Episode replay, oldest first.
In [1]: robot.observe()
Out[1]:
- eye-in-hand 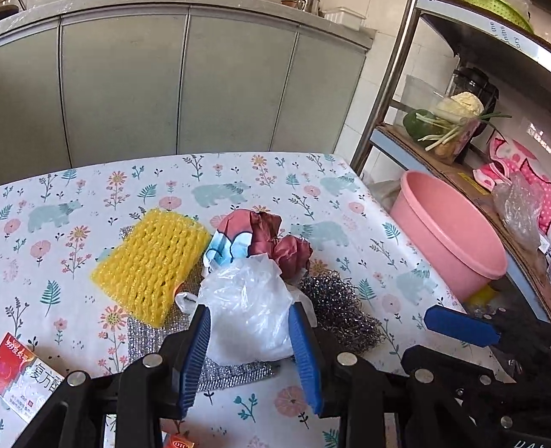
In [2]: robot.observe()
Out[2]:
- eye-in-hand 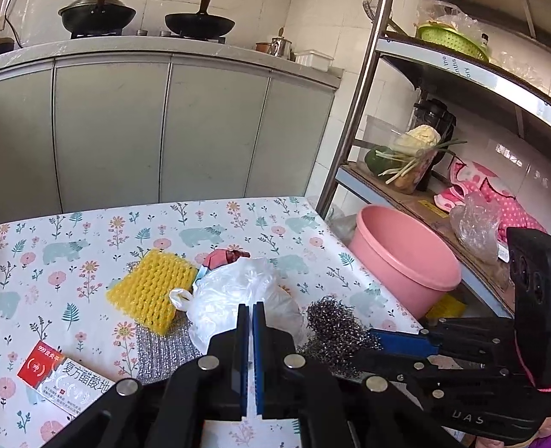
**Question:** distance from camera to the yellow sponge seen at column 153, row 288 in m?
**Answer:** 0.204 m

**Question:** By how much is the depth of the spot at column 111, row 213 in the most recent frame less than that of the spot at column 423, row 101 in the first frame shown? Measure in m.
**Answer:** 0.185 m

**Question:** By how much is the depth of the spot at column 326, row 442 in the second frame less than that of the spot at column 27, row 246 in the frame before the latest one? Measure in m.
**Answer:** 0.114 m

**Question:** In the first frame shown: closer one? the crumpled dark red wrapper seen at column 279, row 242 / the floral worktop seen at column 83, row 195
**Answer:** the crumpled dark red wrapper

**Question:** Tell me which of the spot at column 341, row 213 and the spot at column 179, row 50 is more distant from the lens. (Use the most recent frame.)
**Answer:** the spot at column 341, row 213

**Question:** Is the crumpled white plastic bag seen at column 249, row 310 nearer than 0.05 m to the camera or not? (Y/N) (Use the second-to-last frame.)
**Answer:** N

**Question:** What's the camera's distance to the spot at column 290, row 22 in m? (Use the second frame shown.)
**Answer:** 1.278 m

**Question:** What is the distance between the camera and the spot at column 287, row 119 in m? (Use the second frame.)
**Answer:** 1.096 m

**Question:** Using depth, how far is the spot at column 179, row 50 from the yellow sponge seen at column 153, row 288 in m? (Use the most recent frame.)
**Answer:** 0.818 m

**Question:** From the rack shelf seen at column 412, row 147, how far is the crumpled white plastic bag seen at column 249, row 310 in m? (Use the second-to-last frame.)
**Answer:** 0.570 m

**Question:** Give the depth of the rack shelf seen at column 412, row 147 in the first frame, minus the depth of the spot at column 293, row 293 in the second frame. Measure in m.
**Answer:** 0.236 m

